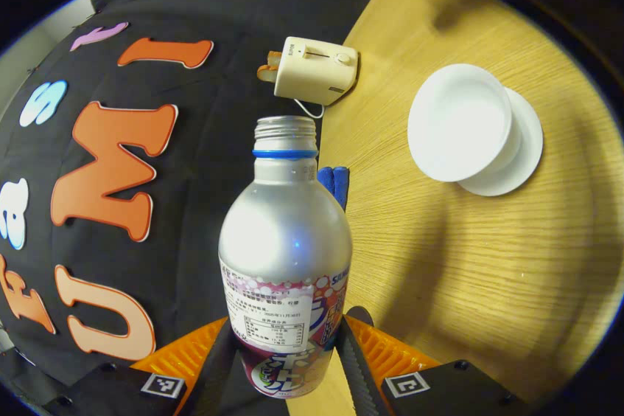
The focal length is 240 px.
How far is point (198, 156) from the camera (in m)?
0.463
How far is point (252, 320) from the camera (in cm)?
9.5
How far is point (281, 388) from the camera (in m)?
0.108
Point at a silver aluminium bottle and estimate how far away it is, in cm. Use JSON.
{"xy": [285, 241], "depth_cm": 8.3}
